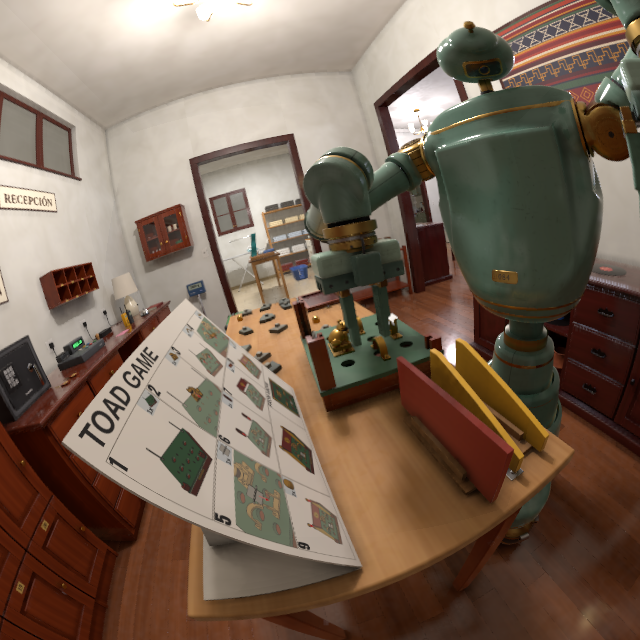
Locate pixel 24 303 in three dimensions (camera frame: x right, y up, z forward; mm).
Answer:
(-1907, 106, 1048)

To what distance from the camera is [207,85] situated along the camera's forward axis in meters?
2.344

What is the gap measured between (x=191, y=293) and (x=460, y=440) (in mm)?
3322

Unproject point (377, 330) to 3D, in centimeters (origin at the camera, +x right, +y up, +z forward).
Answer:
(14.4, -2.6, 68.1)

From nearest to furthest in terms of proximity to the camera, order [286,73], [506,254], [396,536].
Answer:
[396,536]
[506,254]
[286,73]

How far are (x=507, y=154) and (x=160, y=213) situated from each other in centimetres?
328.2

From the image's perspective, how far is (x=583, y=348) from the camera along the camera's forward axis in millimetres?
925

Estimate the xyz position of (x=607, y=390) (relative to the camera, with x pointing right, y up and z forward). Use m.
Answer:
(1.388, -0.340, 0.784)

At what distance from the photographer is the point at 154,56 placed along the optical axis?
1422mm

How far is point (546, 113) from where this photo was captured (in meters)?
0.269

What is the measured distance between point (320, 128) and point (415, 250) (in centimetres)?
200.5

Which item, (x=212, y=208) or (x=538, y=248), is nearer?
(x=538, y=248)

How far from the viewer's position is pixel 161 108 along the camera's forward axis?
2.380 metres

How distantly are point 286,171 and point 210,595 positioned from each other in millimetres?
7829

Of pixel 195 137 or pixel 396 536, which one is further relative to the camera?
pixel 195 137

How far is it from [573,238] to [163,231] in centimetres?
339.0

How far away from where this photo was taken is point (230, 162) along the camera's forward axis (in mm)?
5960

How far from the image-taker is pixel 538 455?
0.269 metres

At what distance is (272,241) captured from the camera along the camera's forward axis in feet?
23.439

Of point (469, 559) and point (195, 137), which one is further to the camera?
point (195, 137)

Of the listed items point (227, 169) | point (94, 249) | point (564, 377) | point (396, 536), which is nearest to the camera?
point (396, 536)

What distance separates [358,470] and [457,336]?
2135 millimetres

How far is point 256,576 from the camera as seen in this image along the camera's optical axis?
0.713 ft
